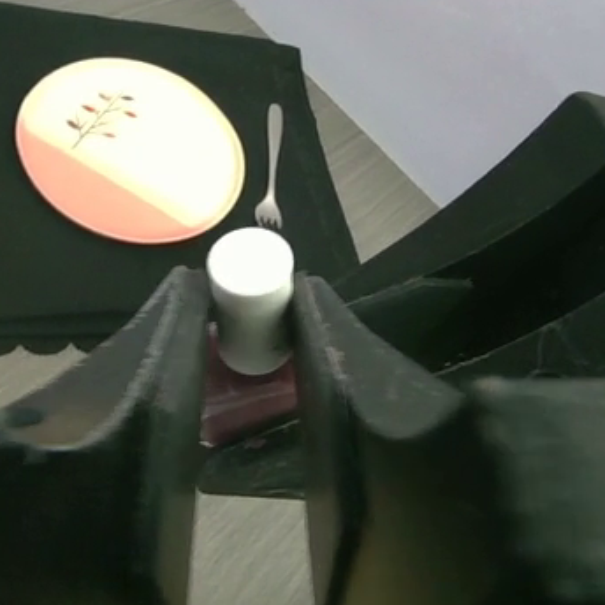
Question: To centre the pink plate seen at (x=127, y=148) in a zoomed-in view, which direction should the view window pan, left or right?
Answer: left

Question: Would pulling the pink plate seen at (x=127, y=148) to the right bring it closer to the centre of the photo?
Answer: yes

